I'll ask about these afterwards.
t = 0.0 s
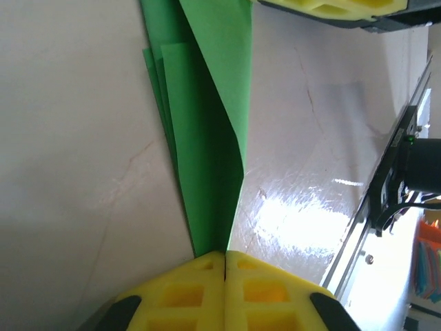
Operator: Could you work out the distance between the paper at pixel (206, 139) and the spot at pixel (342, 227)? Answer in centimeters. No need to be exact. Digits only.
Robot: 16
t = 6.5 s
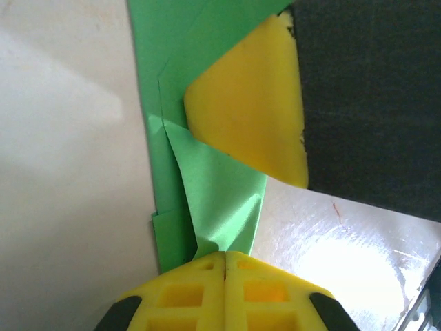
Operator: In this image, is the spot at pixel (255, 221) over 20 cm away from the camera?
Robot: no
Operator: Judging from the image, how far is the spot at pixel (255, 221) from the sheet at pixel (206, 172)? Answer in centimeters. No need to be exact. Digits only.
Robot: 3
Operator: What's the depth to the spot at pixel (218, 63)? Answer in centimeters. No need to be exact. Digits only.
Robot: 6
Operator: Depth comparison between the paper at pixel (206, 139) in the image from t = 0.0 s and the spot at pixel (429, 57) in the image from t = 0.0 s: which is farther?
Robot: spot at pixel (429, 57) in the image from t = 0.0 s
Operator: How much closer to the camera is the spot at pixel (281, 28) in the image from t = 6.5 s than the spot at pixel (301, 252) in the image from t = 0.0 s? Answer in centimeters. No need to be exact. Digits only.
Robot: 10
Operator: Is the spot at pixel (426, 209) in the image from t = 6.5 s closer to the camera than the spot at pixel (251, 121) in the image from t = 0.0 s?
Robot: yes
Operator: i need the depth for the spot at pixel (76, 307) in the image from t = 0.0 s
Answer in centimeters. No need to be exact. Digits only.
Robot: 6
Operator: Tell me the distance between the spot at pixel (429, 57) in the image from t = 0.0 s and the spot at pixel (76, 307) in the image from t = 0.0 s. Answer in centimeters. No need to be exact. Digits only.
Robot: 62
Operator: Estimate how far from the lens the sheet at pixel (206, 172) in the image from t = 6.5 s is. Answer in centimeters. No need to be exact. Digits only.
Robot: 9
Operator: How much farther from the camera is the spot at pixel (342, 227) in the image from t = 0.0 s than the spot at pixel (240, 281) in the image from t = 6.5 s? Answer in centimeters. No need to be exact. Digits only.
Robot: 13
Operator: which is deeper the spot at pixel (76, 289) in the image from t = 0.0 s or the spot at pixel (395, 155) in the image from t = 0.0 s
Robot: spot at pixel (395, 155) in the image from t = 0.0 s
